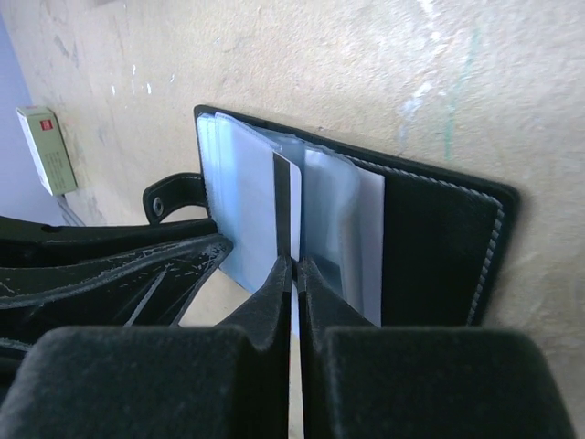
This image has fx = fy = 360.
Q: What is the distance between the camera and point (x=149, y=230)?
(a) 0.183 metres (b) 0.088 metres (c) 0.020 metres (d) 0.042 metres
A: a
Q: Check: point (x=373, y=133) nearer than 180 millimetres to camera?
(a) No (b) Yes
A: b
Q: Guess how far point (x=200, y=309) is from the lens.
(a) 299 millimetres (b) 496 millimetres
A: a
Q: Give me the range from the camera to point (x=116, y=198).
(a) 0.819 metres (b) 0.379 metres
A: b
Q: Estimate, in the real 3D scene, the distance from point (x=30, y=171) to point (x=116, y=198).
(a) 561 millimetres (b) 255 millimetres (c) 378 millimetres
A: c
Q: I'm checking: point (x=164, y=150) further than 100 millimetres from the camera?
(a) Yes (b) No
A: a
